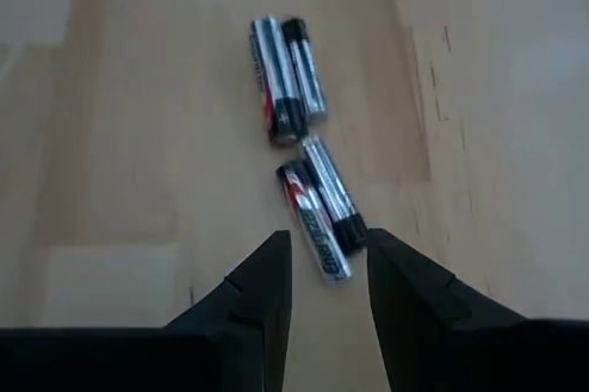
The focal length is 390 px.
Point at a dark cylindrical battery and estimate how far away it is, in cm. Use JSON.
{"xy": [348, 225], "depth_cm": 12.6}
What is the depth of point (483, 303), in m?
0.064
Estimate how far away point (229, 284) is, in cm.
7.2
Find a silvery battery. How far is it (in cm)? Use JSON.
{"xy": [296, 30], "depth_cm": 15.0}
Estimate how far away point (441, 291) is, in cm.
6.8
